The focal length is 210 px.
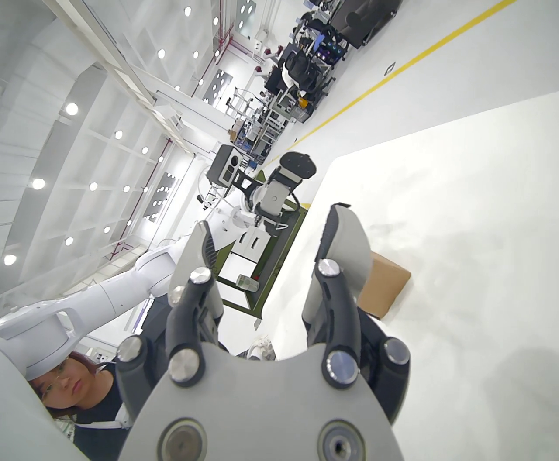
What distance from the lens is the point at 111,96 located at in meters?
3.868

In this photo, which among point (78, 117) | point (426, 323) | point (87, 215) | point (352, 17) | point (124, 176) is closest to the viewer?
point (426, 323)

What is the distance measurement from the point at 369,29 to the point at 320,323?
11.538 ft

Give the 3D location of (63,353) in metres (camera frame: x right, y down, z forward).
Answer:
(-0.415, 0.270, 0.364)

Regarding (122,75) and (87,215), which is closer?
(122,75)

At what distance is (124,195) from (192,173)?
1833 millimetres

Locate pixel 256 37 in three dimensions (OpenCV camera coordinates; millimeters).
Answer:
(-491, -4738, 5319)

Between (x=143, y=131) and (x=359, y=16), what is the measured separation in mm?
5102

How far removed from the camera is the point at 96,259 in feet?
17.010

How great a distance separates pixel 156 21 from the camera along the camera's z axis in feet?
12.701

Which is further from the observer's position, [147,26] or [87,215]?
[87,215]

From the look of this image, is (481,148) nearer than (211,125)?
Yes

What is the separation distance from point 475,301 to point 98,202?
6176 millimetres

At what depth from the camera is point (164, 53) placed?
4.442m

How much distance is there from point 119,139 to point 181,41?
110.59 inches

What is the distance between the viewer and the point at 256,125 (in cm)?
469.7

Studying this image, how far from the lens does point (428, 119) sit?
1.209 meters

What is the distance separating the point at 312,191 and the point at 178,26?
5.231 metres

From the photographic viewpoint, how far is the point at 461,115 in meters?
1.001

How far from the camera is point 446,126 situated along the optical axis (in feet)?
1.154

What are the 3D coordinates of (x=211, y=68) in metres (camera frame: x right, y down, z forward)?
(-1.759, -4.140, 5.676)

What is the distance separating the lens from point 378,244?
0.386 meters

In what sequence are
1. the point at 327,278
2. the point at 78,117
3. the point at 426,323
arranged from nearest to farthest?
the point at 327,278, the point at 426,323, the point at 78,117
